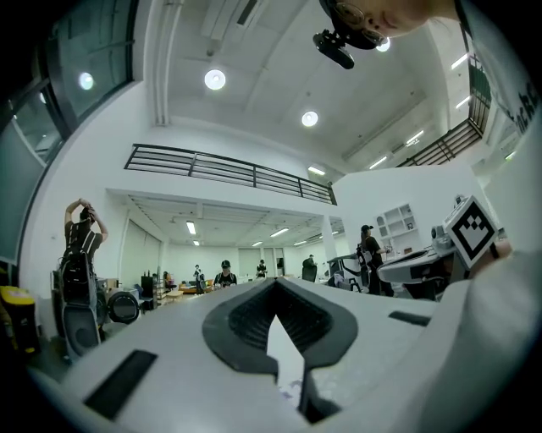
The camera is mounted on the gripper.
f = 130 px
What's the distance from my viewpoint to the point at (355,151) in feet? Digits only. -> 19.7
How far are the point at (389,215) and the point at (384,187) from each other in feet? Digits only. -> 2.9
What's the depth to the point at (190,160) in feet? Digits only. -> 9.2
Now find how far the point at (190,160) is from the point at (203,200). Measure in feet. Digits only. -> 4.3
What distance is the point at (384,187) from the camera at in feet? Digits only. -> 10.3
